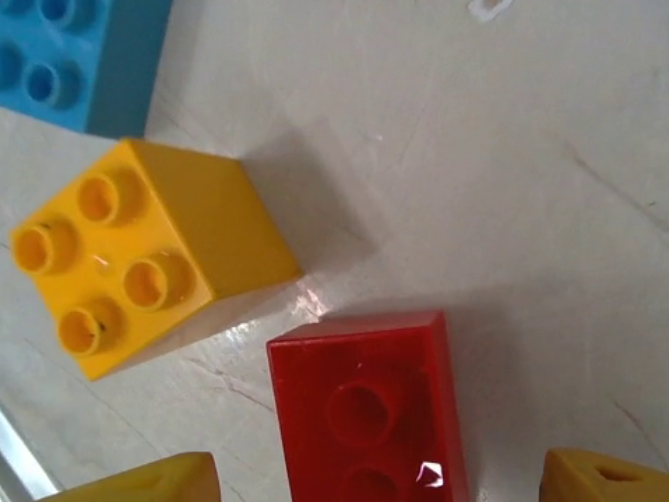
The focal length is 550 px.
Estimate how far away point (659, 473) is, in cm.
7.9
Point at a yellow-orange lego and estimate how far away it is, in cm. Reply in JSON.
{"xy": [162, 231], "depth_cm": 9.1}
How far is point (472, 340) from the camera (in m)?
0.12
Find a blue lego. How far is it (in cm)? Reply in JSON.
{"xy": [66, 55], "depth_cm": 11.4}
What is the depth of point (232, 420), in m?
0.14
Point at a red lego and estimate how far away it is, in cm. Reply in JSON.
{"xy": [362, 383], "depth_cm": 10.2}
